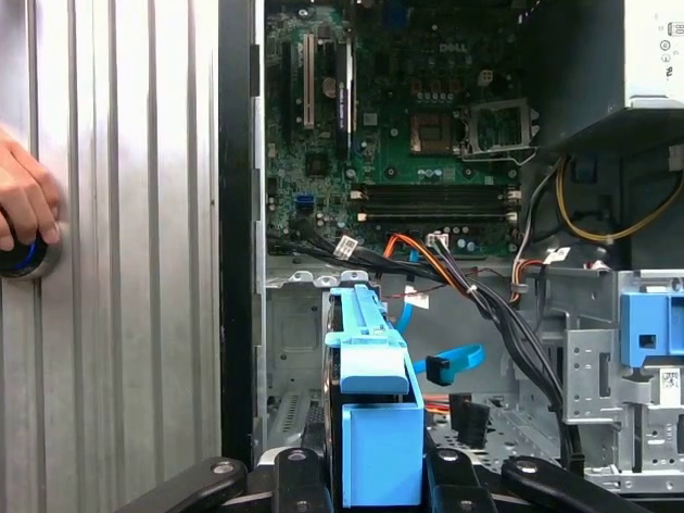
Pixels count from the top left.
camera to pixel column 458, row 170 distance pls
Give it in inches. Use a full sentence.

The distance from the camera to pixel column 458, row 170 is 16.4 inches.

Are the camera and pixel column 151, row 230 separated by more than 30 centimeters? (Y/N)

Y

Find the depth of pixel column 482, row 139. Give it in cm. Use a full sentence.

The depth of pixel column 482, row 139 is 41.3 centimeters.

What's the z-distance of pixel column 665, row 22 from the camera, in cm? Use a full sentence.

Pixel column 665, row 22 sits 27.9 centimeters from the camera.

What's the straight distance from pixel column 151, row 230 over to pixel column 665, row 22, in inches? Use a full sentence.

The distance separating pixel column 151, row 230 and pixel column 665, row 22 is roughly 17.5 inches.

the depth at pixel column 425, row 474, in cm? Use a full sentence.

Seen from the camera, pixel column 425, row 474 lies at a depth of 11.0 centimeters.

